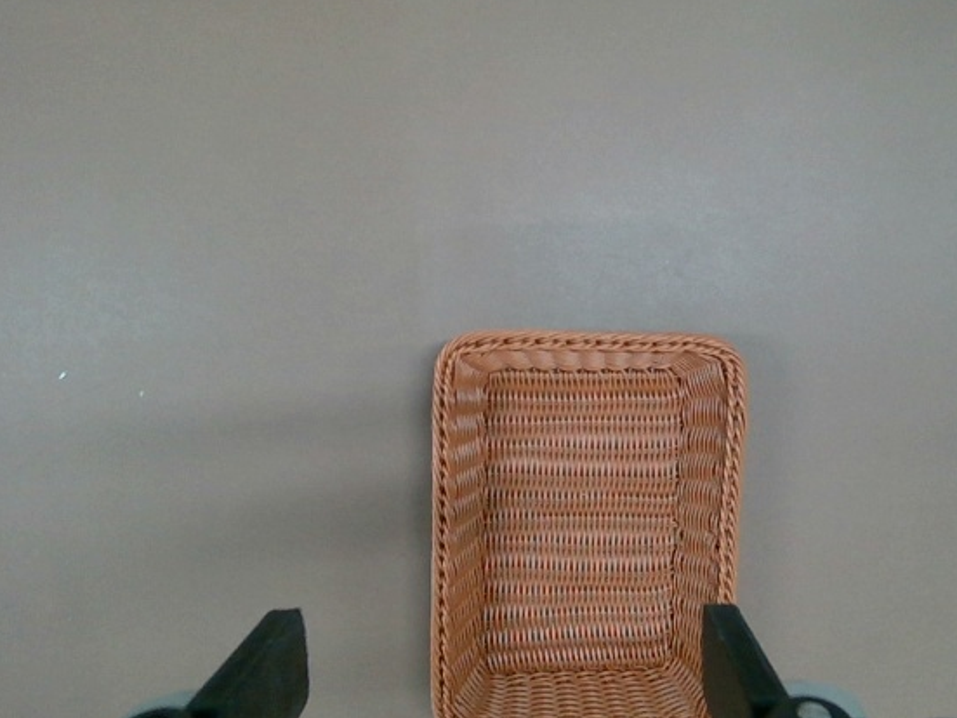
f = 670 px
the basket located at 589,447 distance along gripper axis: 0.408 m
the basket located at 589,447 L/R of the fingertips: right
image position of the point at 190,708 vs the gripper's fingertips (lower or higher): lower
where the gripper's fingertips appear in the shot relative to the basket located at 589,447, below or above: below
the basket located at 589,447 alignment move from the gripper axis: 0.049 m to the right / 0.051 m down
